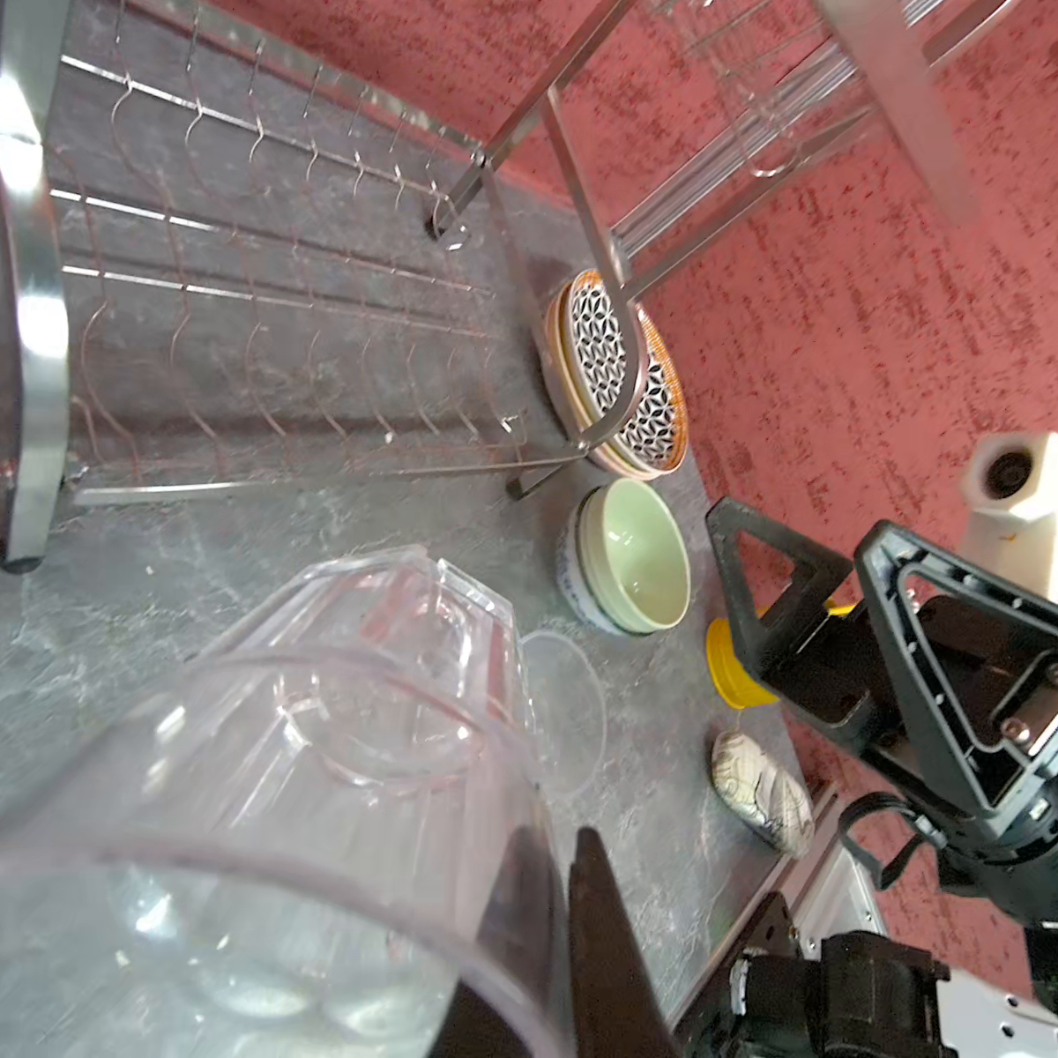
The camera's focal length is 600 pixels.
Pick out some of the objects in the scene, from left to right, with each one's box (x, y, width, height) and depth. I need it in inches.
white patterned object: [563, 271, 125, 202]; 25.6 in
green bowl: [578, 479, 112, 153]; 20.2 in
white patterned object: [711, 731, 103, 127]; 22.4 in

